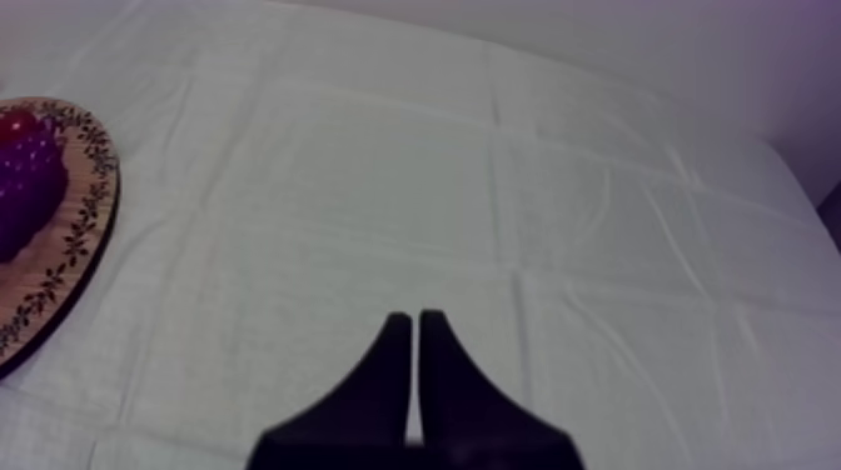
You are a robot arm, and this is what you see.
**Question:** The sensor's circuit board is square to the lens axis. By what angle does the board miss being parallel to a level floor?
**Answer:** 43 degrees

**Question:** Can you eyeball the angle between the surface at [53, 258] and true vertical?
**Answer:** 84 degrees

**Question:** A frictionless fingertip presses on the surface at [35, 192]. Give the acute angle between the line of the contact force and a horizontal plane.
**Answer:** 12 degrees

